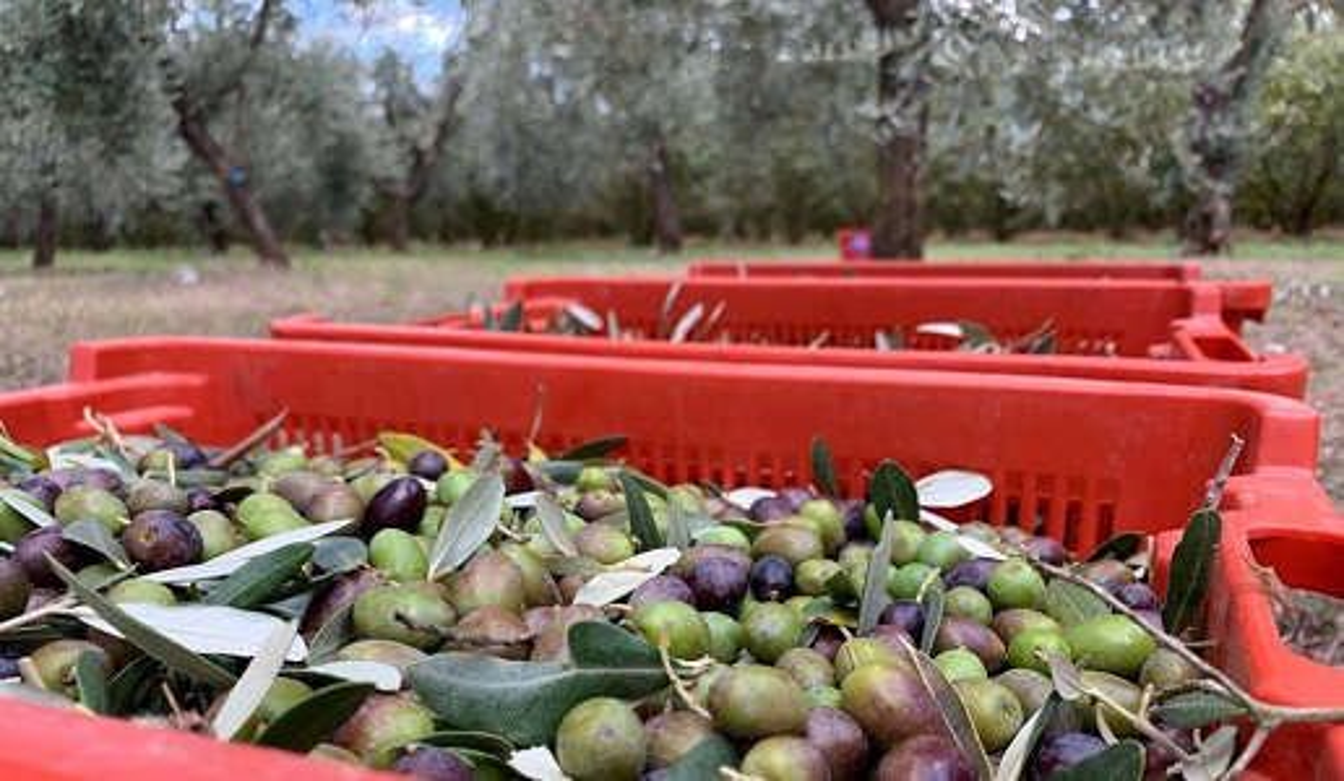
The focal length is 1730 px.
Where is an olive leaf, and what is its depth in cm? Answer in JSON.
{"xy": [537, 683], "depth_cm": 39.6}
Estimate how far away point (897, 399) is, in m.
0.57
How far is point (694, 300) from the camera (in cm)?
93.9
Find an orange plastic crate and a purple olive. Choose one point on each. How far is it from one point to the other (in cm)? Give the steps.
Orange plastic crate: pixel (866, 308), depth ~ 90.2 cm
Purple olive: pixel (162, 540), depth ~ 46.4 cm
Offset across the image ~ 25.2 cm
Depth offset = 90.2 - 46.4 = 43.8 cm
Straight-line distance = sqrt(offset across the image**2 + depth offset**2) = sqrt(25.2**2 + 43.8**2) = 50.5 cm
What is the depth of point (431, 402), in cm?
64.5
